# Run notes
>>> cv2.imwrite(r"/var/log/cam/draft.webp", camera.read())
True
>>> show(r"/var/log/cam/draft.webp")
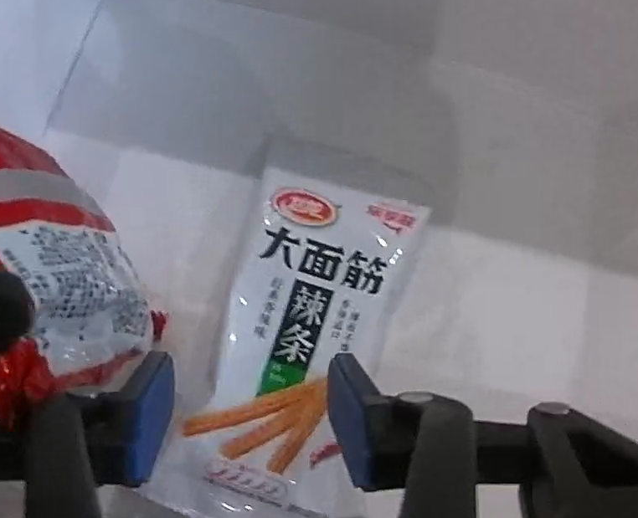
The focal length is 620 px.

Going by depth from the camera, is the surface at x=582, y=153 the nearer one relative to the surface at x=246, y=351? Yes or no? No.
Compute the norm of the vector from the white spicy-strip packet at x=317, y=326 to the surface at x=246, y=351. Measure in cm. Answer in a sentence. The distance of the white spicy-strip packet at x=317, y=326 from the surface at x=246, y=351 is about 2.6 cm.
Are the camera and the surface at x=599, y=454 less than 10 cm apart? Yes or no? Yes.
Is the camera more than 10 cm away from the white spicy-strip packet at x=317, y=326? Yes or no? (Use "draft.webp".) Yes.
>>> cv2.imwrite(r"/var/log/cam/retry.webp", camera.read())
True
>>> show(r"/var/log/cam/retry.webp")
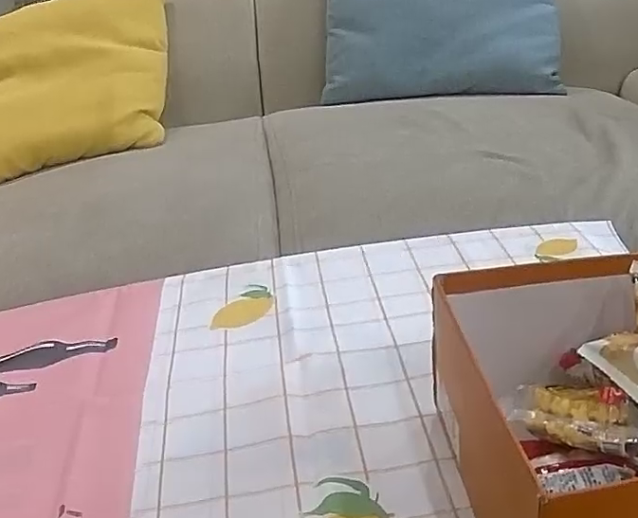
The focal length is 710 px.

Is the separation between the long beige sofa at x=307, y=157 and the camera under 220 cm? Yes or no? Yes.
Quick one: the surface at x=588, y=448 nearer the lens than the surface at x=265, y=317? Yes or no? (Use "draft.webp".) Yes.
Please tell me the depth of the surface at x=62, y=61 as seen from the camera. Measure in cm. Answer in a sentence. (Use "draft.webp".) The estimated depth of the surface at x=62, y=61 from the camera is 22.9 cm.
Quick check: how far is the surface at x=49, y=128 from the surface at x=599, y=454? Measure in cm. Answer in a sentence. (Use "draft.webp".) The Euclidean distance from the surface at x=49, y=128 to the surface at x=599, y=454 measures 22.8 cm.
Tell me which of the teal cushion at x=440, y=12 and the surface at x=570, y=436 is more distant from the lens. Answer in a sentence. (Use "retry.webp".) Of the teal cushion at x=440, y=12 and the surface at x=570, y=436, the more remote from the camera is the teal cushion at x=440, y=12.
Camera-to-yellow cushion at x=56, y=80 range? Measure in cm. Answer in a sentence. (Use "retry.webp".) The yellow cushion at x=56, y=80 appears at a camera distance of 120.1 cm.
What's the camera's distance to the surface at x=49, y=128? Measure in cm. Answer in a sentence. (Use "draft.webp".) Relative to the camera, the surface at x=49, y=128 sits at a depth of 23.3 cm.
